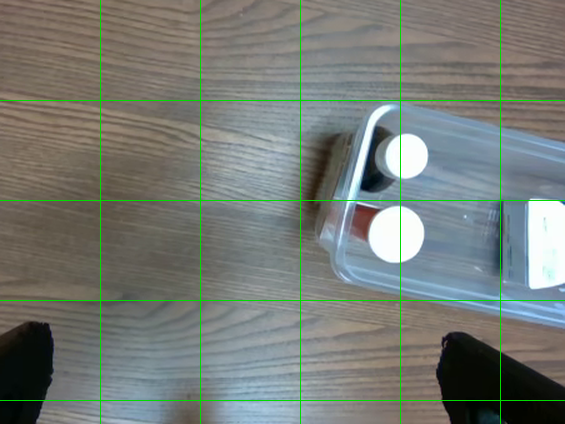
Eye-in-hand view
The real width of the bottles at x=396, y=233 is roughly 3 centimetres.
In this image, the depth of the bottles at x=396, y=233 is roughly 25 centimetres.
